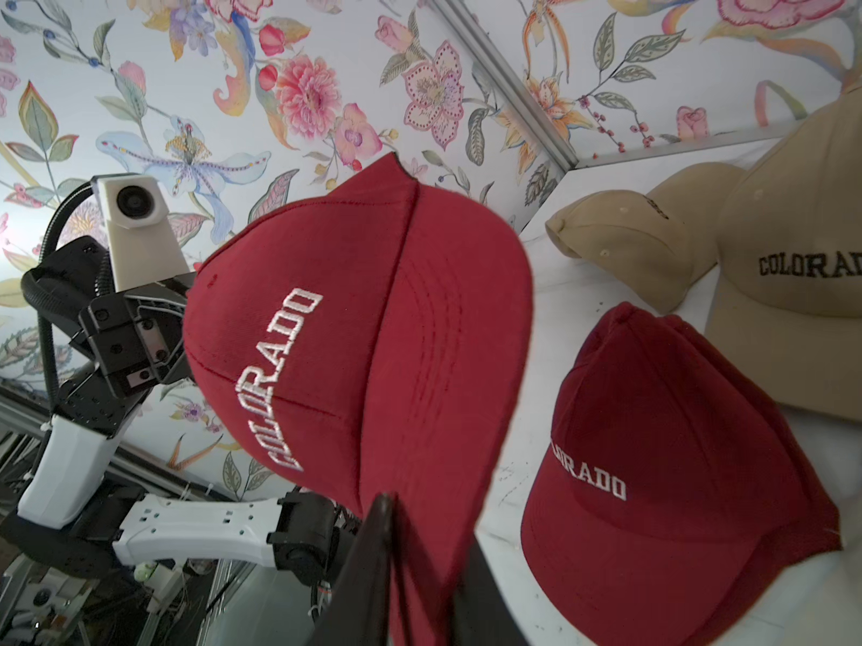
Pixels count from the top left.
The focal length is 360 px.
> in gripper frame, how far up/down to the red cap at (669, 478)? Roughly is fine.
You'd move 11 centimeters down.
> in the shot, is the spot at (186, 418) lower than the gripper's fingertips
No.
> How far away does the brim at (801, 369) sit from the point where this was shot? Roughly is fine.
Looks like 27 centimeters.
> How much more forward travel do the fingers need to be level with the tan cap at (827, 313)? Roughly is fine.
Roughly 18 centimeters ahead of the tips.
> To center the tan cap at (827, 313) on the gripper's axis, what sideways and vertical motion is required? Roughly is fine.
It's 31 centimeters to the right and 4 centimeters down.
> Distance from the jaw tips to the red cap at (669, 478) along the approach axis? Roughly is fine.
11 centimeters or so.
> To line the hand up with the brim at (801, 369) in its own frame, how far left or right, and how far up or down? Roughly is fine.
The sideways and vertical offset from the gripper's axis to the brim at (801, 369) is 29 centimeters to the right and 7 centimeters down.
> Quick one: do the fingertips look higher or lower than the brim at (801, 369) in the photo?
In the photo, the fingertips appear lower than the brim at (801, 369).
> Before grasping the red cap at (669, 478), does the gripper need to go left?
No.
